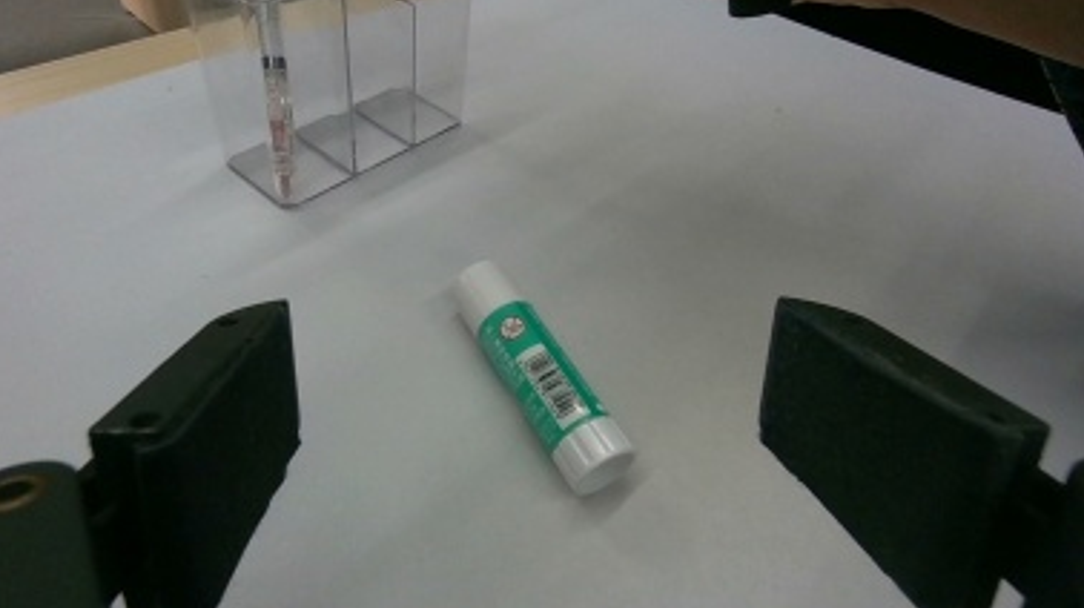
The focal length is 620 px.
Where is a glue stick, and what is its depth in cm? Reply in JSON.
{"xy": [540, 377], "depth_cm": 21.5}
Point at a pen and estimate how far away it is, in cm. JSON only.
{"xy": [273, 87], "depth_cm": 25.9}
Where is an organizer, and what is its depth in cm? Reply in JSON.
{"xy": [348, 76], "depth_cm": 27.6}
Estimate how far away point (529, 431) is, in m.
0.227
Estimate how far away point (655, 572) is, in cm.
19.5
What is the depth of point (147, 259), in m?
0.273
